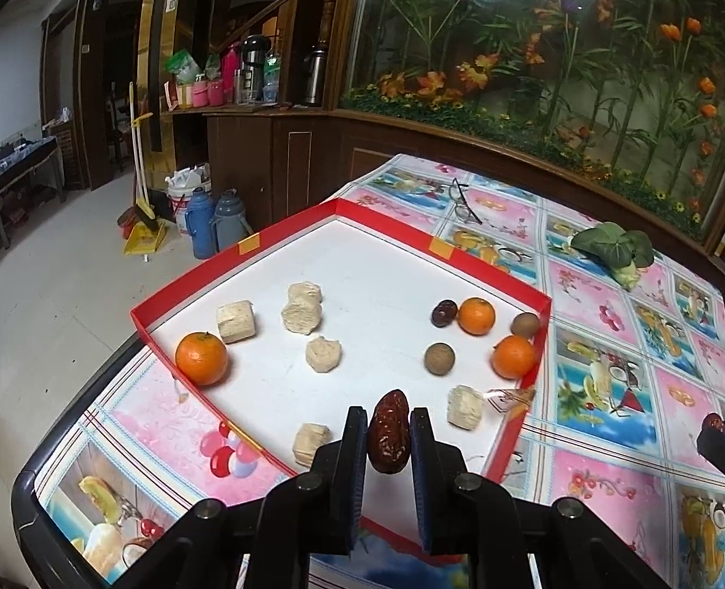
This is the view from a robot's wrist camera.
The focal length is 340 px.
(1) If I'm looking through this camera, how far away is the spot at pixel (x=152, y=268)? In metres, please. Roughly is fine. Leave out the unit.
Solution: 1.49
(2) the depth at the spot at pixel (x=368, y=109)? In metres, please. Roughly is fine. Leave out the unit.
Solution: 1.24
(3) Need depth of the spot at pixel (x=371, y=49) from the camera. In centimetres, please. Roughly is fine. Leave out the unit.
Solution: 112
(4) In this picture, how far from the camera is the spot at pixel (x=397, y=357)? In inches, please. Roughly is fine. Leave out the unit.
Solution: 9
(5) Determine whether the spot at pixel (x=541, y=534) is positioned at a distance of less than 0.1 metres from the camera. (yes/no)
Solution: yes
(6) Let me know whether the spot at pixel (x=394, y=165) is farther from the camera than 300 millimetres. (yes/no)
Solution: yes
